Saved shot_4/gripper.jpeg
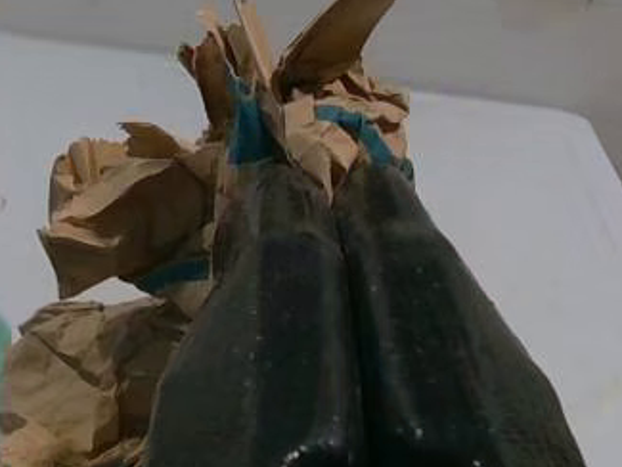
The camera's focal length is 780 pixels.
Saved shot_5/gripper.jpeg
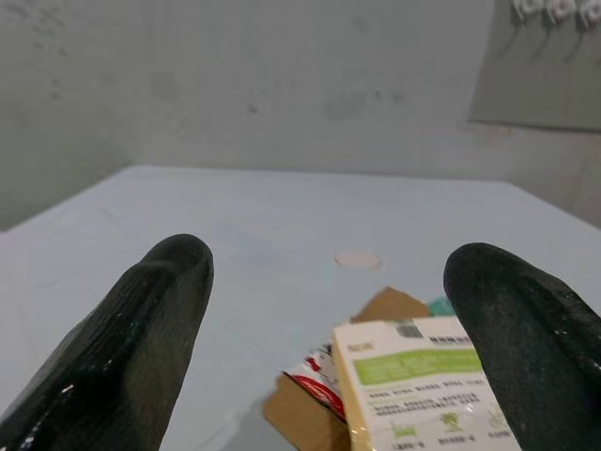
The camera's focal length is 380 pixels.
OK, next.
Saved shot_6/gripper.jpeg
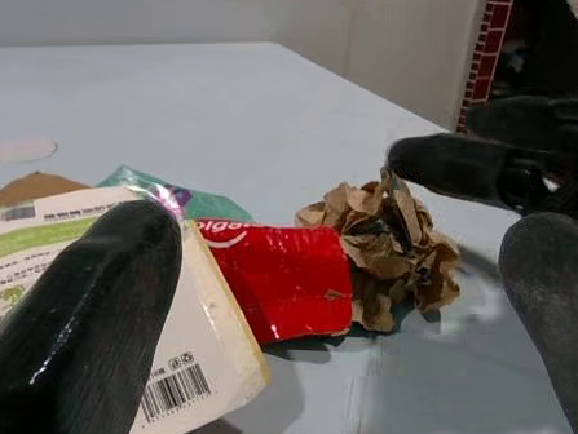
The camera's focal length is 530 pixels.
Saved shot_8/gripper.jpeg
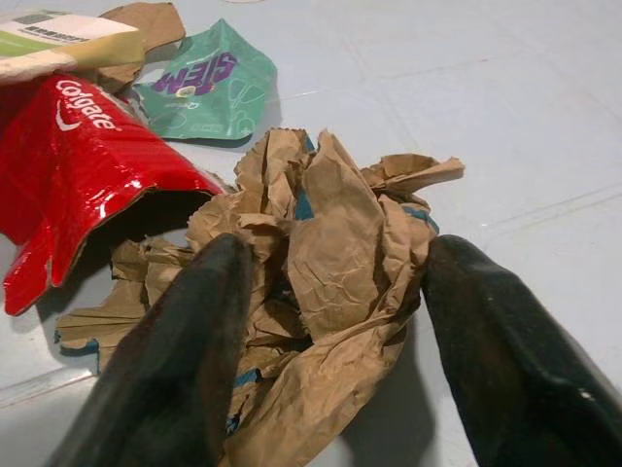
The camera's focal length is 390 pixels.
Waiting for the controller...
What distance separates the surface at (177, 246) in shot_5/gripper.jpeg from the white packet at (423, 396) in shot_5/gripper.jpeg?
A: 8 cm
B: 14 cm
B: 14 cm
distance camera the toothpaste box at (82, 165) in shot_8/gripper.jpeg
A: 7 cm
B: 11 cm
B: 11 cm
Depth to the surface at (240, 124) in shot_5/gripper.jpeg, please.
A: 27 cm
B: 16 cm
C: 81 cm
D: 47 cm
C: 81 cm
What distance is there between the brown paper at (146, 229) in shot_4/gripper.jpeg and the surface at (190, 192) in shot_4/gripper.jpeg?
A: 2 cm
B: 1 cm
B: 1 cm
